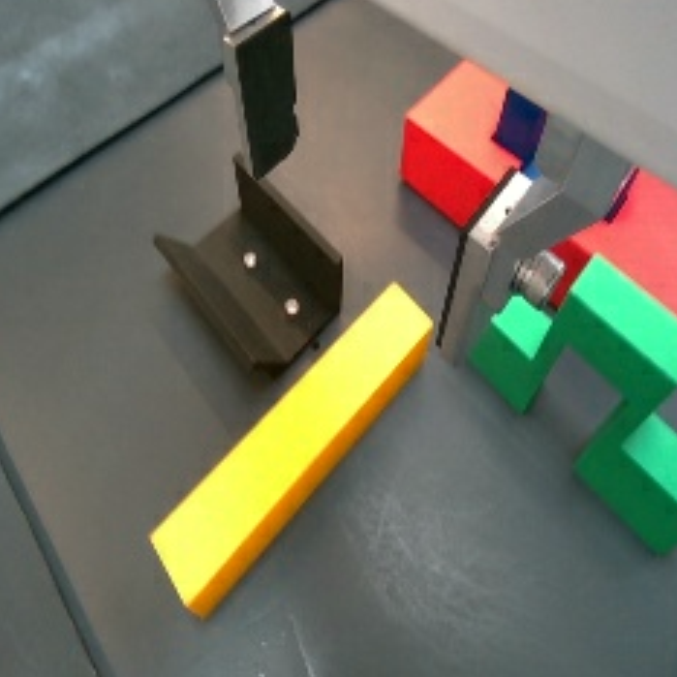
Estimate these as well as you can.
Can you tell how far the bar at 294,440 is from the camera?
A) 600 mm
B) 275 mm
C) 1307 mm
B
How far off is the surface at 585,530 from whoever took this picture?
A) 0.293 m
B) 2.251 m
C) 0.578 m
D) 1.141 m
A
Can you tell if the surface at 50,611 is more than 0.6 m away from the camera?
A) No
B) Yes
A
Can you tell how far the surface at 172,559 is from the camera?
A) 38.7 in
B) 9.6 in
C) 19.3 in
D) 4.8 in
B
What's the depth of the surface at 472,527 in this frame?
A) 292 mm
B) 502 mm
A
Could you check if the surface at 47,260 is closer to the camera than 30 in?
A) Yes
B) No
A
